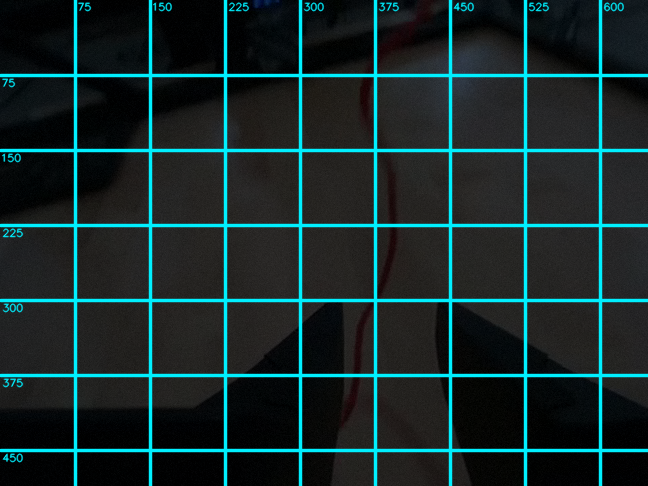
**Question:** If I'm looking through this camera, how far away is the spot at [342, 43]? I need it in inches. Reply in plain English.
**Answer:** That's 25 in.

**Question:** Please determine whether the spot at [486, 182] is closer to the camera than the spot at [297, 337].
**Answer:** No

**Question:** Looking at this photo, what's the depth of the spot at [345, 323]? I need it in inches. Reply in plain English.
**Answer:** 10 in, roughly.

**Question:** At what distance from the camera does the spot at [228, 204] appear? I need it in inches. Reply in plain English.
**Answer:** It's 16 in away.

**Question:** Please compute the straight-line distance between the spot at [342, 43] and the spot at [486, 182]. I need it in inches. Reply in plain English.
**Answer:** The distance is about 16 in.

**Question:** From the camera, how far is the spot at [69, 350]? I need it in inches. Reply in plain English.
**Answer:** Looks like 12 in.

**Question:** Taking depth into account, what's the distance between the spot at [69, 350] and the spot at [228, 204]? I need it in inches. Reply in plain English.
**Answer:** My estimate is 7 in.

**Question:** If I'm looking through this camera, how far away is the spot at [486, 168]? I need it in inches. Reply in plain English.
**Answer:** Roughly 14 in.

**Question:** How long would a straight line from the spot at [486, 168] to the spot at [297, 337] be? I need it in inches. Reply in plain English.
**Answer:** About 12 in apart.

